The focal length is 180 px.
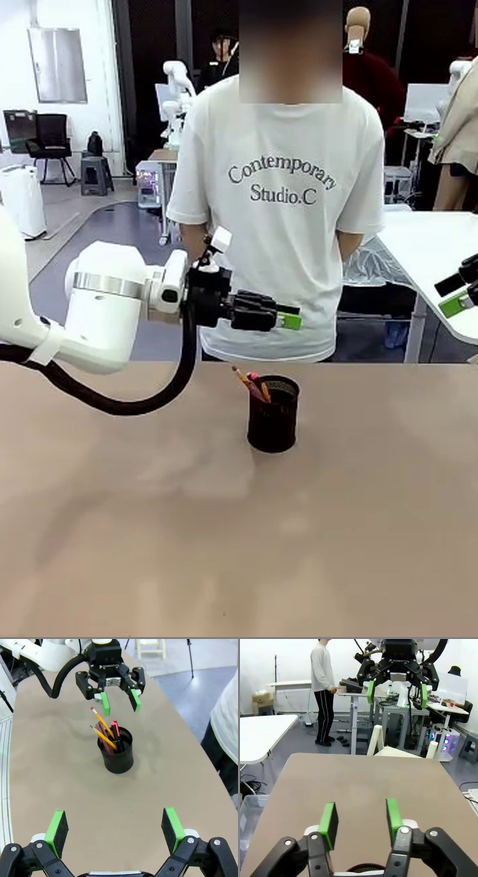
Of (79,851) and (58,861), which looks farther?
(79,851)

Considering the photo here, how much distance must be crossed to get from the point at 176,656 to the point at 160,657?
0.293 m

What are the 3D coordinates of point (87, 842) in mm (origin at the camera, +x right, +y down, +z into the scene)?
(-73, 201, 395)

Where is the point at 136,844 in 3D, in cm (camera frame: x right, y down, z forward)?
(4.2, 19.9, 38.4)

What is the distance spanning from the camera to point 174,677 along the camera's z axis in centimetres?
220.0

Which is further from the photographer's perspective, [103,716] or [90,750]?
[103,716]

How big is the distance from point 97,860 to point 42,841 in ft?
1.061

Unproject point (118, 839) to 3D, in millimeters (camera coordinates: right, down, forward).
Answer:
(1, 192, 393)

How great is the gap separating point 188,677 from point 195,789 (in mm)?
2247

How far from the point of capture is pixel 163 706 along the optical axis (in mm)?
599

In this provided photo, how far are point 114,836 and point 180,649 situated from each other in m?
3.211

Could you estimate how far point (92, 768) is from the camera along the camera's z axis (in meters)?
0.501

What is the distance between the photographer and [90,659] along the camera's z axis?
336 mm

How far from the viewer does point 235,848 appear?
342 mm

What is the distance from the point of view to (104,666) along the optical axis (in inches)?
13.44

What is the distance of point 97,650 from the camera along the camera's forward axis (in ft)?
0.995

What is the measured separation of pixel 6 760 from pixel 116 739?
0.587 m

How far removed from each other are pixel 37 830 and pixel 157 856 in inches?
12.30

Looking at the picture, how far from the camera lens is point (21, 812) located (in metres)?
0.446

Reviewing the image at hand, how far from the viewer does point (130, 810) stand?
42.8 centimetres

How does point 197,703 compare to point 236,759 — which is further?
point 197,703

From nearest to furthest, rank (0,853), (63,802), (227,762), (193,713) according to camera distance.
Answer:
(63,802) → (0,853) → (227,762) → (193,713)

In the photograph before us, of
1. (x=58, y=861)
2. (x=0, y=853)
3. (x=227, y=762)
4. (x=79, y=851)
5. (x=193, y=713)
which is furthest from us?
(x=193, y=713)
